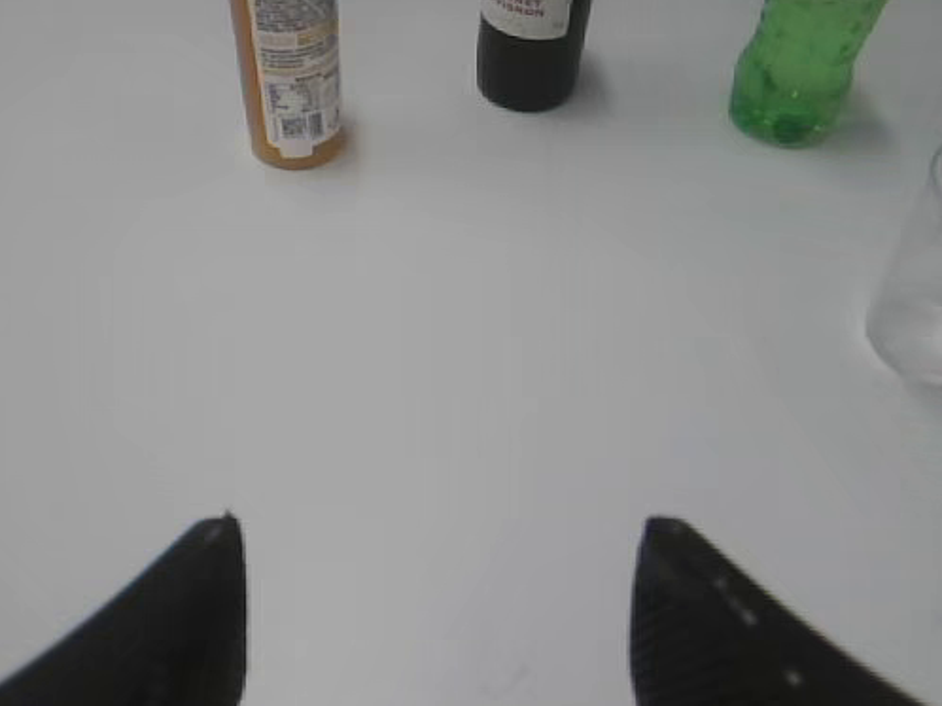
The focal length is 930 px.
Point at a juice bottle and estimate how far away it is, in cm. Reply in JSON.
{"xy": [286, 40], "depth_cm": 44.3}
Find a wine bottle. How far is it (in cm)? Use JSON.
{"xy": [534, 12], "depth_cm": 48.9}
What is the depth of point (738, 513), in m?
0.381
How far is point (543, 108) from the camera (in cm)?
54.3
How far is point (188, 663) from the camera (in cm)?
9.5
